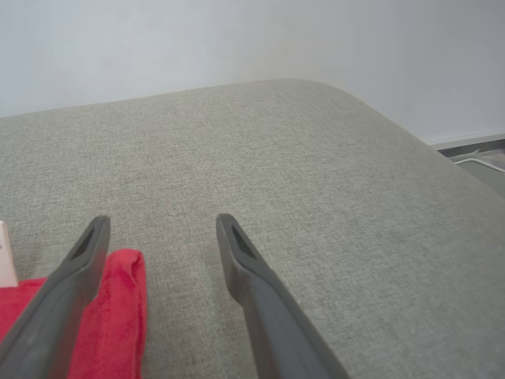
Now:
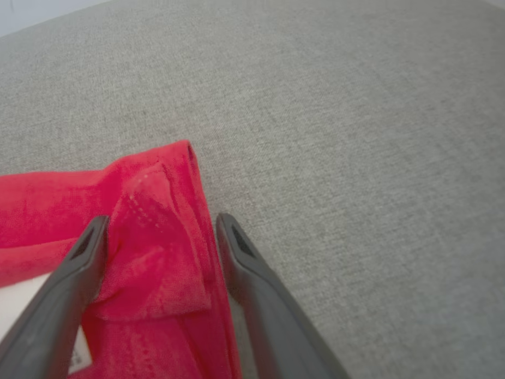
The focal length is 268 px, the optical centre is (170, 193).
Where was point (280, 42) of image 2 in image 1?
[297, 280]
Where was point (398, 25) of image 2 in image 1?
[430, 262]
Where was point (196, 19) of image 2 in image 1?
[188, 197]
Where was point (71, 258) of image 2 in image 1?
on the gripper
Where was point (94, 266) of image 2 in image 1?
on the gripper
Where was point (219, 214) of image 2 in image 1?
moved
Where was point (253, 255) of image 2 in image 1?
on the gripper
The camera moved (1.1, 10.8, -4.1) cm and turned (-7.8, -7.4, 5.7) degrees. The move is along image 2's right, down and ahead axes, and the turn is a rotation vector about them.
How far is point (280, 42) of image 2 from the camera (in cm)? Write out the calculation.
Match in image 1: (297, 280)
Lens distortion: small
Without the rotation = (297, 280) rotated by (7.8, 7.4, -5.7) degrees = (344, 231)
Parallax in y = 231 - 42 = 189 px
Pixels from centre = 231 - 193 = 38 px
Depth = (focal length * move down - pixels from centre * move ahead) / parallax = (268 * 10.8 - 38 * (-4.1)) / 189 = (2894.4 - (-155.8)) / 189 = 3050.2 / 189 = 16.1 cm
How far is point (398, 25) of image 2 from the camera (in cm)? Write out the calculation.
Match in image 1: (430, 262)
Lens distortion: too large to triangulate
Depth by eye ≈ 15.8 cm
